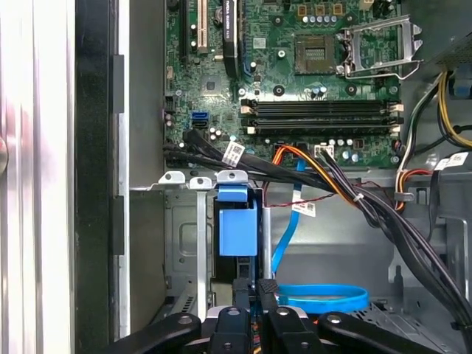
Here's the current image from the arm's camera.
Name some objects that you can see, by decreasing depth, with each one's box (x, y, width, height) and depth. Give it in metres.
blue plastic latch: [449, 64, 23, 36], 0.310 m
green motherboard: [164, 0, 236, 168], 0.307 m
metal CPU socket bracket: [336, 15, 87, 65], 0.299 m
black cable bundle: [164, 131, 308, 223], 0.203 m
blue plastic latch: [219, 201, 39, 56], 0.164 m
blue plastic latch: [217, 184, 31, 19], 0.162 m

